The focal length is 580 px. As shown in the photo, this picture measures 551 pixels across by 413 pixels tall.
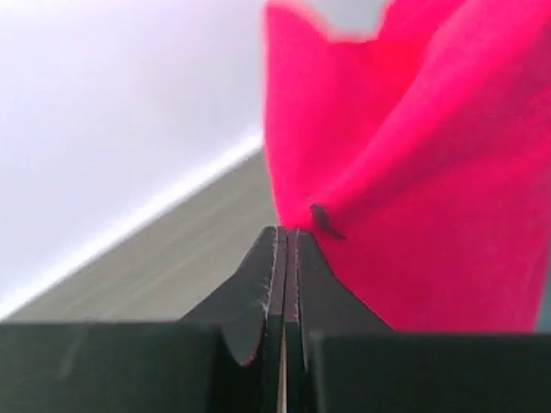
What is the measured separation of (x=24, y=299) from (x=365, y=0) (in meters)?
0.56

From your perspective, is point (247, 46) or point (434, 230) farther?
point (247, 46)

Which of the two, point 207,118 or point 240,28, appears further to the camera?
point 207,118

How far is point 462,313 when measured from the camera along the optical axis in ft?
0.63

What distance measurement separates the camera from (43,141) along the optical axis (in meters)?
0.56

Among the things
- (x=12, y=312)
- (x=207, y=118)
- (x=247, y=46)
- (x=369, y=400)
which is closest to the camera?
(x=369, y=400)

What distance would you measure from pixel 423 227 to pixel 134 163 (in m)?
0.48

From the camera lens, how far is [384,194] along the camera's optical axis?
0.575 ft

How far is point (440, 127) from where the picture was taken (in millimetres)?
184

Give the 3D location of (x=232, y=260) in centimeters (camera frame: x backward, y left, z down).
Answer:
(-59.9, 4.3, 5.5)

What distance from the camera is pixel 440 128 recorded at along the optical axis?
0.602ft

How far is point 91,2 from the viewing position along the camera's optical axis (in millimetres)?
450

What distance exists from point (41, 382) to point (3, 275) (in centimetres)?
75.3

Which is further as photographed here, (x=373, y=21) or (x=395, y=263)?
(x=373, y=21)

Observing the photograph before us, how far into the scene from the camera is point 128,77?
1.710 ft

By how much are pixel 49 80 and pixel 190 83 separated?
126mm

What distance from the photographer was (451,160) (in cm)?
18.9

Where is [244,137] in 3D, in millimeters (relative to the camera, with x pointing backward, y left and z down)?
(-634, 33, -77)

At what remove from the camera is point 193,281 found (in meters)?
0.62

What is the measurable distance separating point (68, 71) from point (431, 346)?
515 millimetres

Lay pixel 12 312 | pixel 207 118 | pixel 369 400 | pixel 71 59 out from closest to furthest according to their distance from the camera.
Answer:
1. pixel 369 400
2. pixel 71 59
3. pixel 207 118
4. pixel 12 312

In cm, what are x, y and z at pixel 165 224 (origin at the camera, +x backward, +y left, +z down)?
(-66.5, 12.5, 1.9)

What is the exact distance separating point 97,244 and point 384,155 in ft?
1.93
